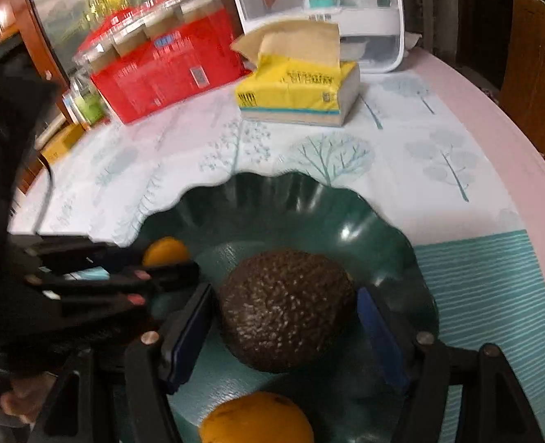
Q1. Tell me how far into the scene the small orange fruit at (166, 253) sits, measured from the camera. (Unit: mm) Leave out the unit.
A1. 163

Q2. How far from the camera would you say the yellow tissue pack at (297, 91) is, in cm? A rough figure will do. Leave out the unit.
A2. 24

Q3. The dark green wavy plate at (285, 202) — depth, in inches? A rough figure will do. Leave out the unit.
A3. 7

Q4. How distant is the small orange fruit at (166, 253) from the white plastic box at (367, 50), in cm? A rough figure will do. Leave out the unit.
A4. 39

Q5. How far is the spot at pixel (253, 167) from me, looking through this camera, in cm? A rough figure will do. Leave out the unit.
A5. 25

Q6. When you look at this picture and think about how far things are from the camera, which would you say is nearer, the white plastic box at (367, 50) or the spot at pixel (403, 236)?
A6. spot at pixel (403, 236)

